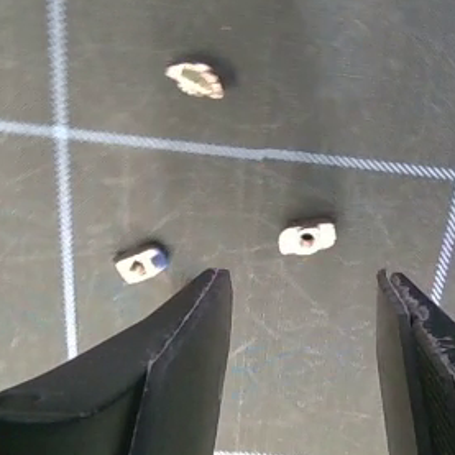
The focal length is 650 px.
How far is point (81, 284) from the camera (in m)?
0.190
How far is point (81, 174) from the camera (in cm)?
17.5
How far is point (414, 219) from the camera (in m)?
0.179
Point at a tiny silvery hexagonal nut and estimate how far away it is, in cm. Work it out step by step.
Pixel: (143, 263)
Edge pixels: (119, 271), (167, 255)
Size in pixels = sqrt((167 - 119)^2 + (271 - 255)^2) = 51 px
True size ≈ 1.4 cm
Distance from the camera = focal length * true size / size in pixels = 650 * 1.4 / 51 = 17.8 cm
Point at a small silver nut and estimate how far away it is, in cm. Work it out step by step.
Pixel: (191, 76)
Edge pixels: (174, 80), (220, 80)
Size in pixels = 220 - 174 = 46 px
True size ≈ 1.1 cm
Distance from the camera = focal length * true size / size in pixels = 650 * 1.1 / 46 = 15.5 cm
